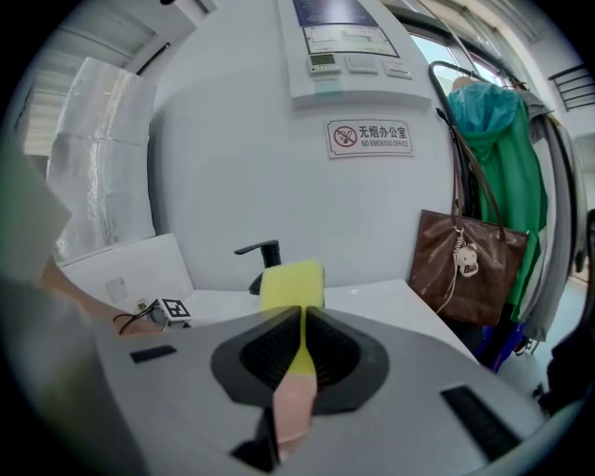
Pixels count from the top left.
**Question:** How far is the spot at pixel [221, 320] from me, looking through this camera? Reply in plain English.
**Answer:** Seen from the camera, the spot at pixel [221, 320] lies at a depth of 32.7 cm.

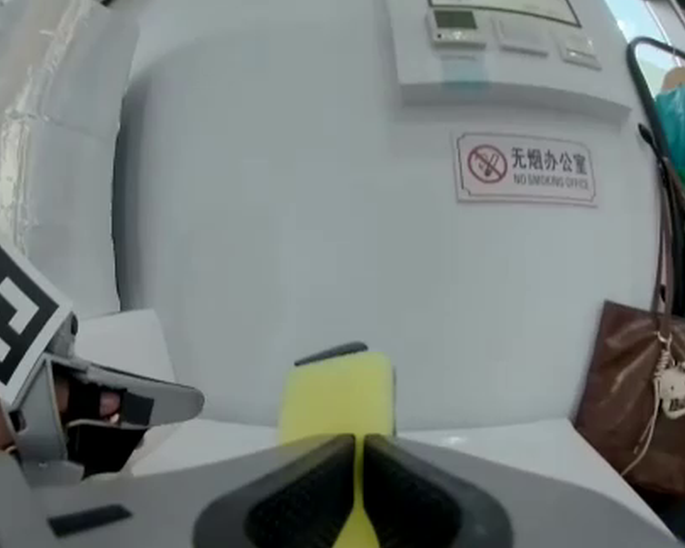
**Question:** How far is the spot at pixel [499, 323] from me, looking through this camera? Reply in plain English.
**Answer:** Seen from the camera, the spot at pixel [499, 323] lies at a depth of 35.3 cm.

